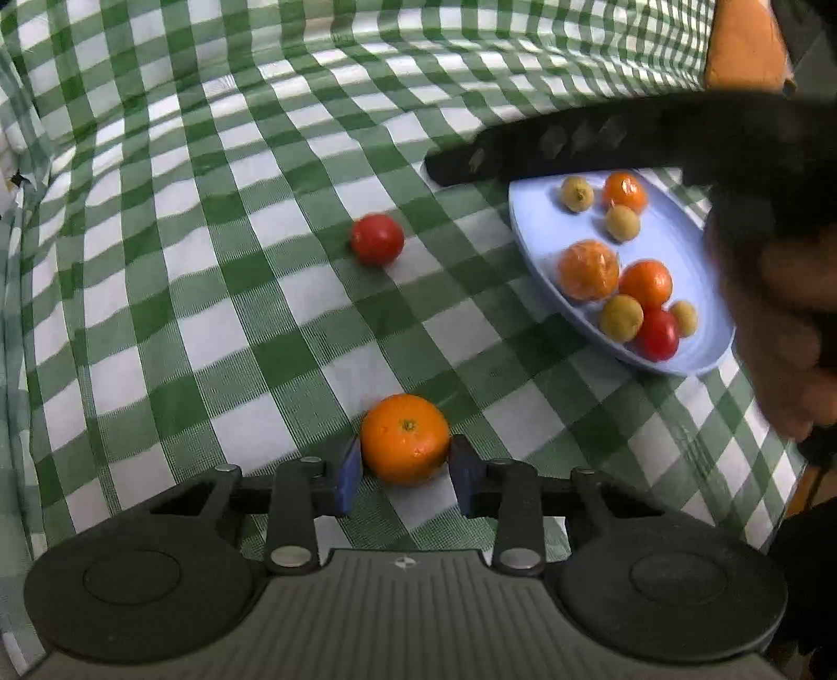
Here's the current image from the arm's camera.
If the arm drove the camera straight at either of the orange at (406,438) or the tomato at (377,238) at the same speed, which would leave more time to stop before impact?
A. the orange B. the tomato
B.
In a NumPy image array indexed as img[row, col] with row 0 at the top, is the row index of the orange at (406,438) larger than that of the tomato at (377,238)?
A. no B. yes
B.
